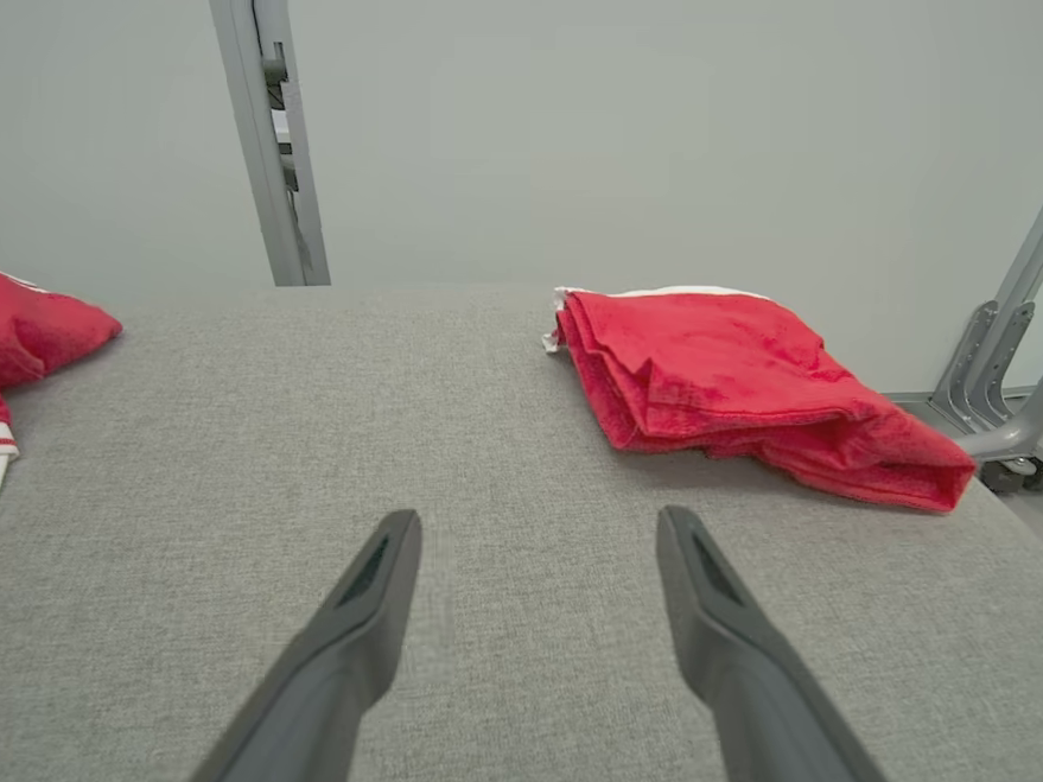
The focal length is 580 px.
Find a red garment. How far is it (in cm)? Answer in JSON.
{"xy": [712, 375], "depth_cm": 23.6}
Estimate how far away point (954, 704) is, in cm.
19.0
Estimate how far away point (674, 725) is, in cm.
17.5
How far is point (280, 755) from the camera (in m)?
0.062
